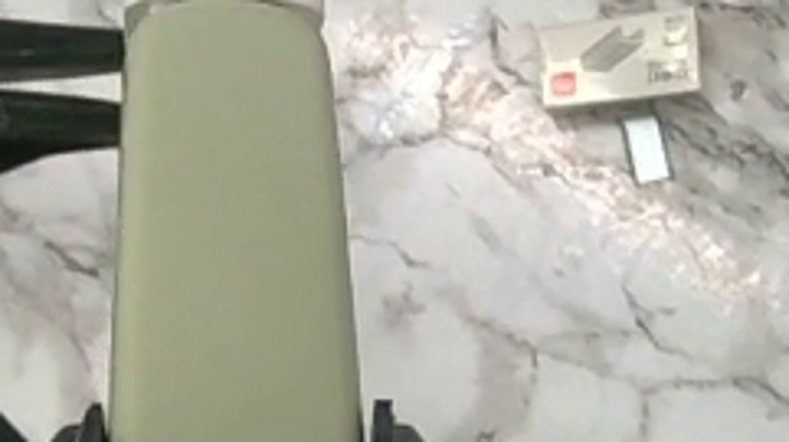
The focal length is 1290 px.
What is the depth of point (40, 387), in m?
0.533
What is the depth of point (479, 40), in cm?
48.4
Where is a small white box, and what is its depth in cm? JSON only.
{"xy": [640, 57], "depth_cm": 44.3}
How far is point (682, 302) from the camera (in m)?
0.437
